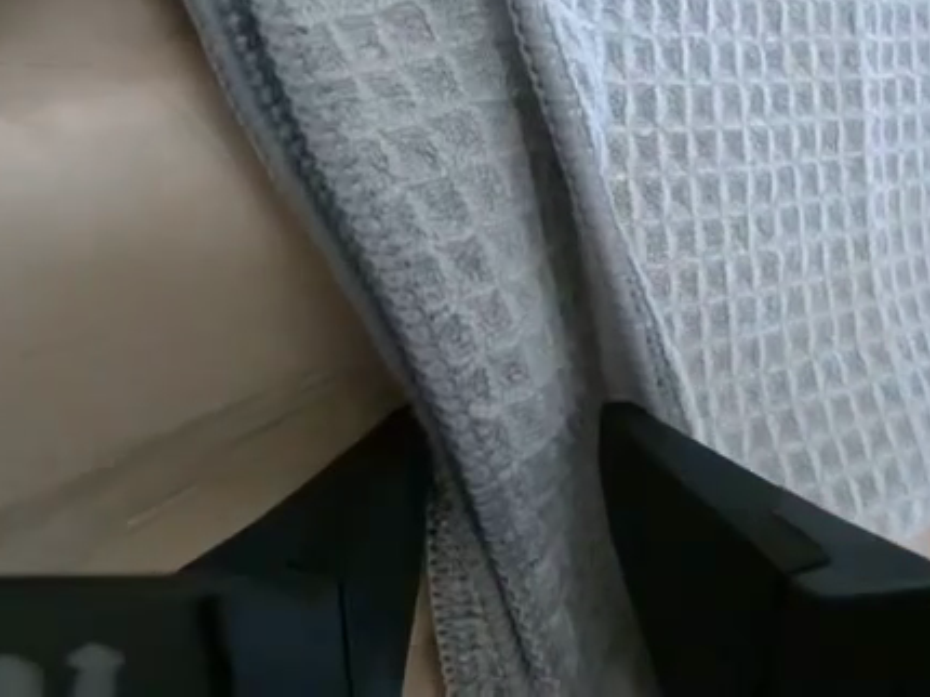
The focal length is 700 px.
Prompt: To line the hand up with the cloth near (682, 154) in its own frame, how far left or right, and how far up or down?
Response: right: 2.9 cm / up: 4.1 cm

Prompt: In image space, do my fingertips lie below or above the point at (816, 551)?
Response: above

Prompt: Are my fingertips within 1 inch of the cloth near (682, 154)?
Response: nope

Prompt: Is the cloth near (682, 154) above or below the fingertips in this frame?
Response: above

